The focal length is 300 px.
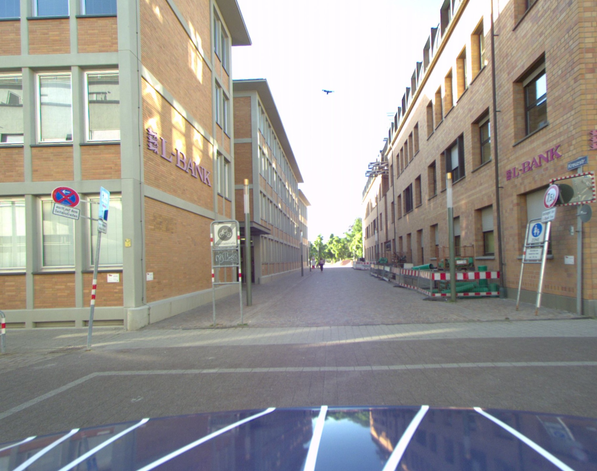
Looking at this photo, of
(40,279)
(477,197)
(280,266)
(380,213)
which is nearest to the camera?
(40,279)

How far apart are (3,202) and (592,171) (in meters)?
14.6

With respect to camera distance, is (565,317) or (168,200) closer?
(565,317)

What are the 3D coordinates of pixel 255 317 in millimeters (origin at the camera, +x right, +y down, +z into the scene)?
(-1280, 2545, 9186)

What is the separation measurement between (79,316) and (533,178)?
42.9 ft

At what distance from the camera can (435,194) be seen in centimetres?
1833

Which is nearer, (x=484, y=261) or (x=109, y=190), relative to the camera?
(x=109, y=190)

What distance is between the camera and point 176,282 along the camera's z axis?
990cm

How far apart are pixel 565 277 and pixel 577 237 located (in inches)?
51.9

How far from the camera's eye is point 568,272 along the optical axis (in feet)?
23.2

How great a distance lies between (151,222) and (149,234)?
0.39 m

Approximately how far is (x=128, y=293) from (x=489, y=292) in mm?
11305

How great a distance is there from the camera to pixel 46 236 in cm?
823

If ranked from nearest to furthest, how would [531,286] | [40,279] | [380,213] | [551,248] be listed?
[551,248] < [40,279] < [531,286] < [380,213]

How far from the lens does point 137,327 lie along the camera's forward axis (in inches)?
296

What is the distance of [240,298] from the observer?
1368 centimetres

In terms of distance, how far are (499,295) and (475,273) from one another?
8.07 feet

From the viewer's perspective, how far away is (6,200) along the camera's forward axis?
8227mm

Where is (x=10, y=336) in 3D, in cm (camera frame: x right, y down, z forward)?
(-708, 255, 794)

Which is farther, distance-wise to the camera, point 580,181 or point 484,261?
point 484,261

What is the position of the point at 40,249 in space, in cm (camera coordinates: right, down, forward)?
(-649, 39, 822)

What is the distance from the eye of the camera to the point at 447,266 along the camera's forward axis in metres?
11.1

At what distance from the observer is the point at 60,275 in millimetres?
8074
